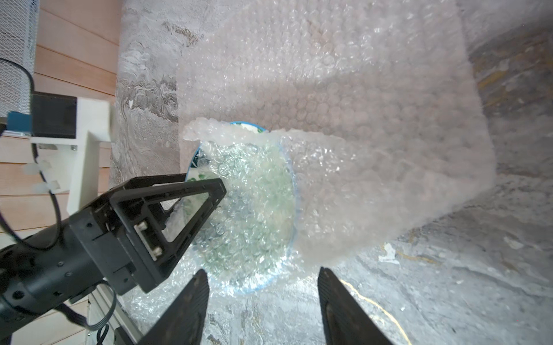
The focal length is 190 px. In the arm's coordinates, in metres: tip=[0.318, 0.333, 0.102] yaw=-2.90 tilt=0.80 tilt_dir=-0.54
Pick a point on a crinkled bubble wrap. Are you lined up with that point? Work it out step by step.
Crinkled bubble wrap: pixel (354, 73)
Spot straight below the gripper: (327, 239)
Gap right in the picture ≈ 0.026 m
Gap up in the picture ≈ 0.129 m
Picture right, in the arm's axes = (cos(yaw), sin(yaw)) = (cos(-2.90), sin(-2.90)) = (-0.971, -0.239)
Picture up, in the arm's axes = (-sin(yaw), cos(yaw)) = (0.239, -0.971)
Move = gap right × picture right + gap up × picture up = 0.026 × (-0.971, -0.239) + 0.129 × (0.239, -0.971) = (0.006, -0.131) m
Goal = tip + move = (0.318, 0.333) + (0.006, -0.131) = (0.324, 0.202) m
Length of the move = √(0.006² + (-0.131)²) = 0.131 m
Lined up (within 0.02 m)? 0.131 ≥ 0.02, so no
